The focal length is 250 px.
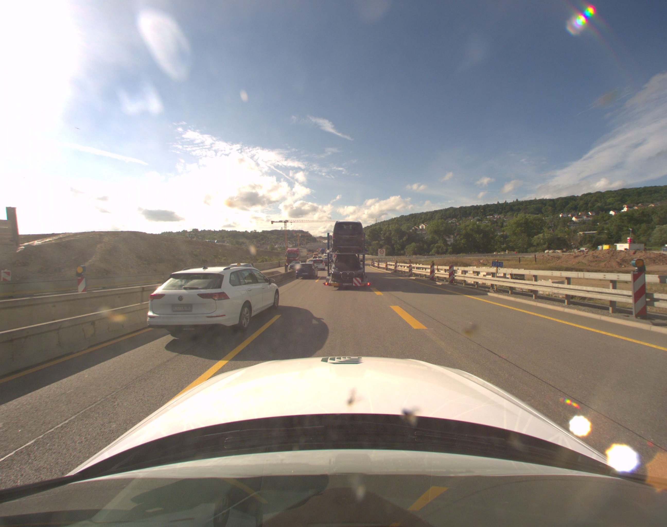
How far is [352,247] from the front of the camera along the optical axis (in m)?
14.0

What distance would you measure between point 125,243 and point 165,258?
3.82 meters

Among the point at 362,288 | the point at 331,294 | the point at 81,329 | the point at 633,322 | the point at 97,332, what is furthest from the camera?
the point at 362,288

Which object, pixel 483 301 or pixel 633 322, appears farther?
pixel 483 301

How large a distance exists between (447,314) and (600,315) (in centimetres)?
377

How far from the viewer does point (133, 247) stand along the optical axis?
26192mm

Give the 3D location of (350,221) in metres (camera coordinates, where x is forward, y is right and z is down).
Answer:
(13.93, 0.70, -2.23)

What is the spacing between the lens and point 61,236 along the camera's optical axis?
2693 cm

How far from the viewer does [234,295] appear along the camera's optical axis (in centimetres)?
515

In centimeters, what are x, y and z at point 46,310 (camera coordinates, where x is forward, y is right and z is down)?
(579, -676, 111)

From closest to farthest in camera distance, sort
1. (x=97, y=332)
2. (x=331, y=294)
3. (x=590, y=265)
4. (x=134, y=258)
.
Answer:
(x=97, y=332)
(x=331, y=294)
(x=134, y=258)
(x=590, y=265)

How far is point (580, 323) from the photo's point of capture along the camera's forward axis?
6.08 metres

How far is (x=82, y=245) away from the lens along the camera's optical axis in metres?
21.7

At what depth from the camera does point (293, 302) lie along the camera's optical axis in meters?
9.70

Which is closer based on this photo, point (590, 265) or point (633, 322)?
point (633, 322)

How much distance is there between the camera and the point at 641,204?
599 centimetres

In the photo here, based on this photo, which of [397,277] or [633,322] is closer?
[633,322]

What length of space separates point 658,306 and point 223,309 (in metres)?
9.51

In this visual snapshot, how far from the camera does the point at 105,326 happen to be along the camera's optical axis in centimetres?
499

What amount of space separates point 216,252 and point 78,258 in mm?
24378

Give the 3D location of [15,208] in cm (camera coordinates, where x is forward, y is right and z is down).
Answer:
(1960, -2535, -413)

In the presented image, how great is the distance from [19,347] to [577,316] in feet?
38.2

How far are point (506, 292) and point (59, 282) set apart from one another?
76.4ft
